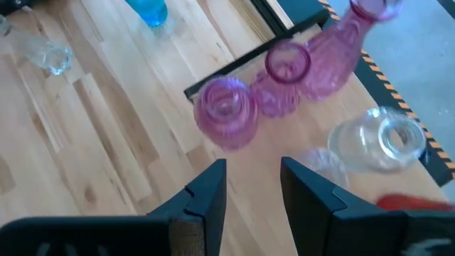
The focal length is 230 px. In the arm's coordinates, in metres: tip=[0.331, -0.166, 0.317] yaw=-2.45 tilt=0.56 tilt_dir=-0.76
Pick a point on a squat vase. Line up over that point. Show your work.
Squat vase: pixel (384, 142)
Going straight down, the gripper lands at: (251, 171)
Error right in the image ≈ 0.109 m
Error up in the image ≈ 0.022 m
Image right, in the arm's axes = (cos(yaw), sin(yaw)) = (cos(-2.45), sin(-2.45)) = (-0.770, -0.638)
Image up, in the arm's axes = (-sin(yaw), cos(yaw)) = (0.638, -0.770)
Move = error right × image right + error up × image up = 0.109 × (-0.770, -0.638) + 0.022 × (0.638, -0.770) = (-0.070, -0.086) m
New position = tip + move = (0.331, -0.166) + (-0.070, -0.086) = (0.261, -0.252) m
Distance to move = √((-0.070)² + (-0.086)²) = 0.111 m
Lined up before moving (within 0.02 m)? 0.111 ≥ 0.02, so no
